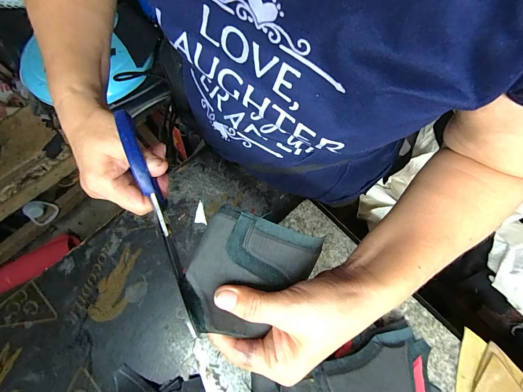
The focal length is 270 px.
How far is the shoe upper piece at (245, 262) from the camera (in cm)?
20.9
